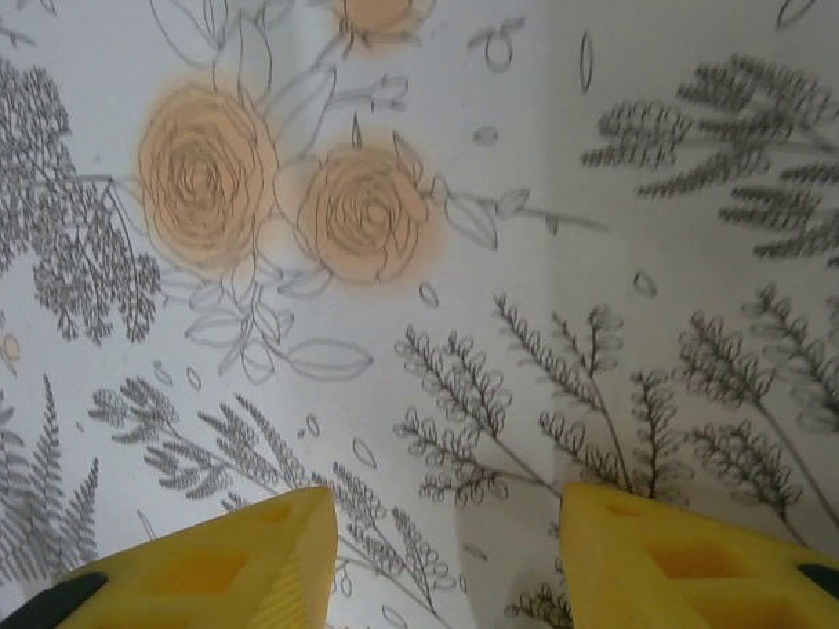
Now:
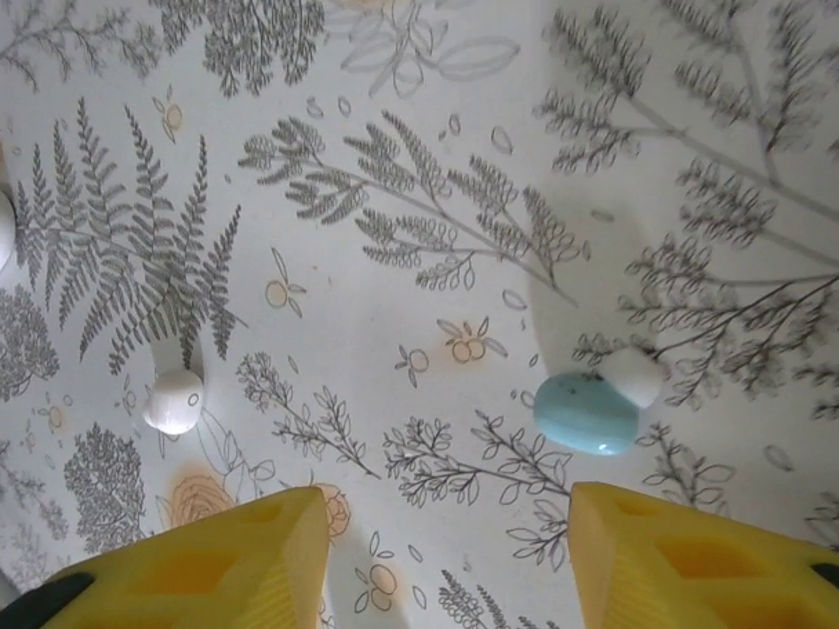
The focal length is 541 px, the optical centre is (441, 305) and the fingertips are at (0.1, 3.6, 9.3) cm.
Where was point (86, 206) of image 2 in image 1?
out of view
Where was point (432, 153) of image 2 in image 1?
[293, 450]
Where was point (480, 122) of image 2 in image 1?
[340, 428]
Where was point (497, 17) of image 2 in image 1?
[345, 319]
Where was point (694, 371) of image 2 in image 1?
out of view
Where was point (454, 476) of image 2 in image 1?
out of view
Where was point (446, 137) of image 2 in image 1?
[305, 436]
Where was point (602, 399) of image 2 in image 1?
out of view
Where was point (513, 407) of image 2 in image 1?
out of view
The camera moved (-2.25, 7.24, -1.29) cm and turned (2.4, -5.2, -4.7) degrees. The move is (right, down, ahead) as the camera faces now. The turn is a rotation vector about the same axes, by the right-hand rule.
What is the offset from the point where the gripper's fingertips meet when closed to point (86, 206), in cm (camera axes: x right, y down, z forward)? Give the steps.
Match in image 1: out of view, so can't triangulate
Depth by eye ≈ 20.8 cm
Right of the camera ≈ -13.9 cm
Down from the camera ≈ -3.9 cm
From the fingertips = (right, down, depth) - fingertips = (-13.9, -3.9, 20.8) - (0.1, 3.6, 9.3) = (-14.0, -7.5, 11.5) cm
Between the fingers? no
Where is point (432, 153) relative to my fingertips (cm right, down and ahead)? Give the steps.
Match in image 1: (293, 450)
Lens distortion: small
With the camera's turn undone = (293, 450) rotated by (-2.4, 5.2, 4.7) degrees = (331, 461)
Disparity in y = 461 - 153 = 308 px
Pixels from centre = 461 - 305 = 156 px
Depth = (focal length × move down - pixels from centre × move ahead) / disparity = (541 × 7.24 - 156 × (-1.29)) / 308 = (3916.84 - (-201.24)) / 308 = 4118.08 / 308 = 13.4 cm
Right of the camera = (x - centre x) × depth / focal length = (432 - 441) × 13.4 / 541 = -0.2 cm
Down from the camera = (y - centre y) × depth / focal length = (153 - 305) × 13.4 / 541 = -3.8 cm
From the fingertips = (right, down, depth) - fingertips = (-0.2, -3.8, 13.4) - (0.1, 3.6, 9.3) = (-0.3, -7.4, 4.1) cm
Between the fingers? no
